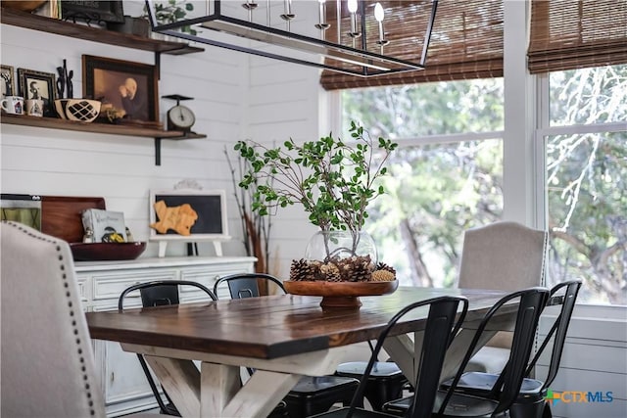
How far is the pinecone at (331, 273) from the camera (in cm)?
279.5
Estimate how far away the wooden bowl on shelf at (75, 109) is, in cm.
431.6
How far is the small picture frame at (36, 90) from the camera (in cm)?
432.4
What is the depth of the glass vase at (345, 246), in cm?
287.1
